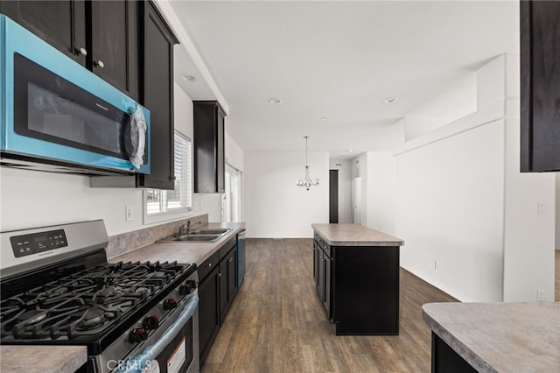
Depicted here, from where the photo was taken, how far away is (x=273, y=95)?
12.0 ft

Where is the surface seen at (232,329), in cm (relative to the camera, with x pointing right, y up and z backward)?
(-50, -149, -269)

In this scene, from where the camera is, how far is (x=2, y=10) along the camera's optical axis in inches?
30.3

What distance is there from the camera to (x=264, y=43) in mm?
2400

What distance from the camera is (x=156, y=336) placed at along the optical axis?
44.4 inches

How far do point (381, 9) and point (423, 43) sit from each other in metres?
0.72

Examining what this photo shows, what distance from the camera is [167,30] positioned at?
193 cm

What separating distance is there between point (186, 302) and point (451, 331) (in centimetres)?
129

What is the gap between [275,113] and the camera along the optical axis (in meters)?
4.48

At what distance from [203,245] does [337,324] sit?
1528 millimetres

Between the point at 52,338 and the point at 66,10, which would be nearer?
the point at 52,338

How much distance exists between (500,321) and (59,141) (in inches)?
65.6

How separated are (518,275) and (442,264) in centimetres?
102

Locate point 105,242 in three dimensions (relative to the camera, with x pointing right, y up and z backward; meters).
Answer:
(-1.08, -0.34, -1.60)

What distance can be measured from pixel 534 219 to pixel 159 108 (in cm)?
375

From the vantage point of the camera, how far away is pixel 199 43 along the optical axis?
2402 millimetres

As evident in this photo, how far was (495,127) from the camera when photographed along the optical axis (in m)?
2.82

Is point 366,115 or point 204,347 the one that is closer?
point 204,347

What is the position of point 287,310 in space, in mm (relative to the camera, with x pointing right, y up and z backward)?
(91, -1509, -3145)

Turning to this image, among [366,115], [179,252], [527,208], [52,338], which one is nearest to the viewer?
[52,338]

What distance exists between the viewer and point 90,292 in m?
1.10

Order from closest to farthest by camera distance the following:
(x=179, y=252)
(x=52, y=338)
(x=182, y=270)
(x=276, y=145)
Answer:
(x=52, y=338), (x=182, y=270), (x=179, y=252), (x=276, y=145)
